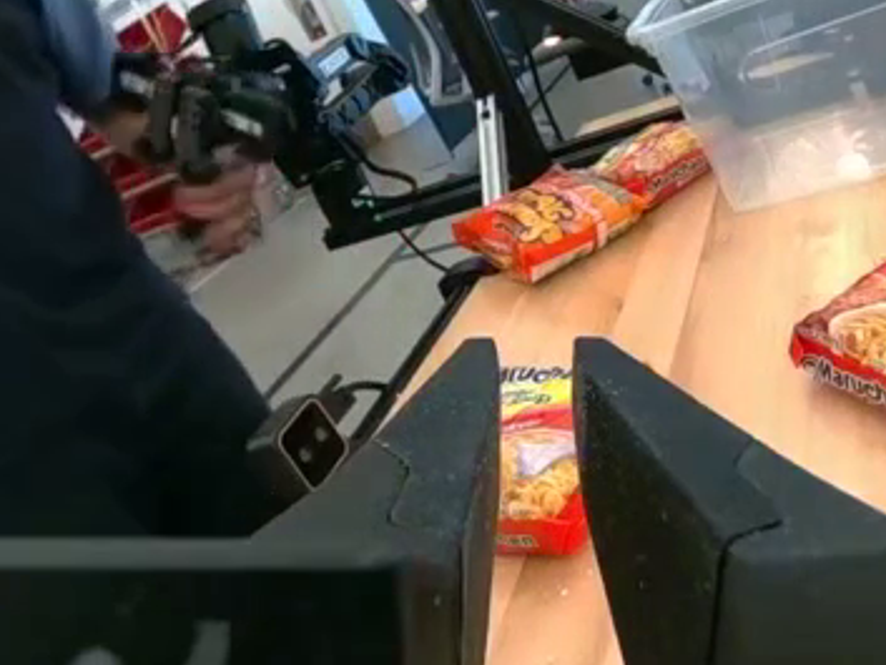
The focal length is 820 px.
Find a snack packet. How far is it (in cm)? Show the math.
Location: (563, 214)
Edges: (487, 257), (618, 186)
Span in the image = √((618 - 487)² + (257 - 186)²) = 149 px
Real span ≈ 11.6 cm
Distance = focal length · real span / span in the image = 820 · 11.6 / 149 = 63.8 cm
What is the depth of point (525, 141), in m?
0.827
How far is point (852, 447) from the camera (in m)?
0.339
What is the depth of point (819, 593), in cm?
4.8
